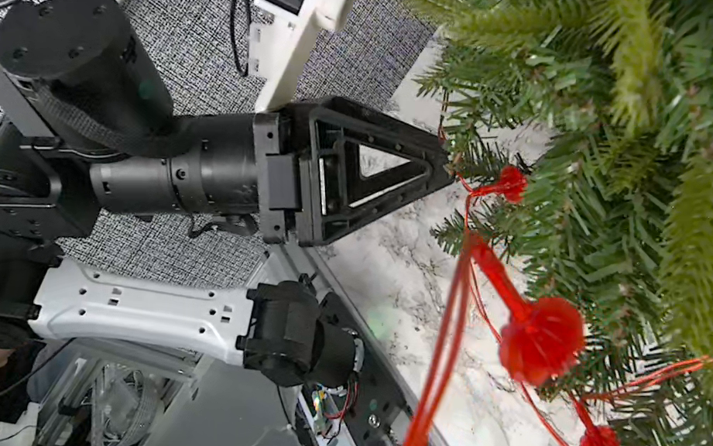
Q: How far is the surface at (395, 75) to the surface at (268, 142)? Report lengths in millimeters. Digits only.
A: 651
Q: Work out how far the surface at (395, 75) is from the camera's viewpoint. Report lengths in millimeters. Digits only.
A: 873
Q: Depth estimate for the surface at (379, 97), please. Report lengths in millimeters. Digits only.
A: 880
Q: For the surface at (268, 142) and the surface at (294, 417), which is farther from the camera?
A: surface at (294, 417)
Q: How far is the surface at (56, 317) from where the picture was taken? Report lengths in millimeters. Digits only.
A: 507
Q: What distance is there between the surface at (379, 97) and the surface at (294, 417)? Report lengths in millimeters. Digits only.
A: 487
